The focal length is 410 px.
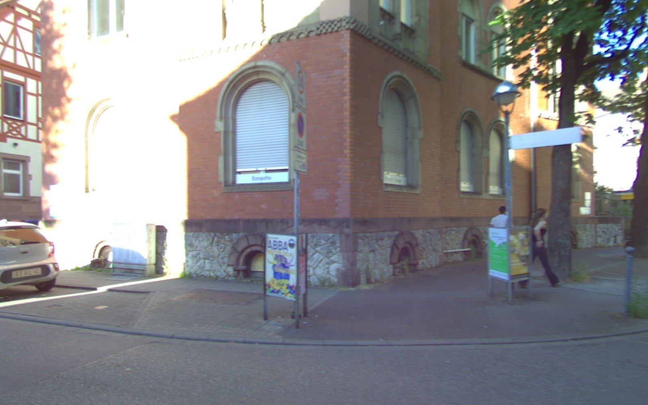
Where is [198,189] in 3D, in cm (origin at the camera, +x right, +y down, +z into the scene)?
(-296, -31, 942)

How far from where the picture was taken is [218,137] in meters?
9.28

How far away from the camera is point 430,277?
31.4 ft

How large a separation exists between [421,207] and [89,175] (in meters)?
9.10

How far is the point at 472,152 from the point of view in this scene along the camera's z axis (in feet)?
45.9

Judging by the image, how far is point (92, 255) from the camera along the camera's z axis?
34.8ft

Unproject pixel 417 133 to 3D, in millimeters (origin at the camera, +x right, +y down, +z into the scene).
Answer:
(2387, -1716, 10698)

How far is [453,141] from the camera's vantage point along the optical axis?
1261 centimetres

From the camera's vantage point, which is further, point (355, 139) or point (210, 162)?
point (210, 162)

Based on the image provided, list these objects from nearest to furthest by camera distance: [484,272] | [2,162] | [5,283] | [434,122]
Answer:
[5,283], [484,272], [434,122], [2,162]

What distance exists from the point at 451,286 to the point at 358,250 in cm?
211

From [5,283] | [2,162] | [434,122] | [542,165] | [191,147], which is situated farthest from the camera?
[2,162]

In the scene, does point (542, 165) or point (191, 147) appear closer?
point (191, 147)

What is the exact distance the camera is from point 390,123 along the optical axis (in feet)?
33.0

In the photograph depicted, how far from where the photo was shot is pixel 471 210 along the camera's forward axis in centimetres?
1325

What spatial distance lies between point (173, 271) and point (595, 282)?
9660 millimetres

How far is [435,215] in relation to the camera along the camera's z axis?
11.3 m

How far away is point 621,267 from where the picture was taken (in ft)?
39.0

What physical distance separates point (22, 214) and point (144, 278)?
1531 cm

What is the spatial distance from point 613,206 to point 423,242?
535 inches

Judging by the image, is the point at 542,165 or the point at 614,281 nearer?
the point at 614,281

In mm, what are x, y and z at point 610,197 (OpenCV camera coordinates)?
(13406, -213, 20214)

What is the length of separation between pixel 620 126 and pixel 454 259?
7.57 metres
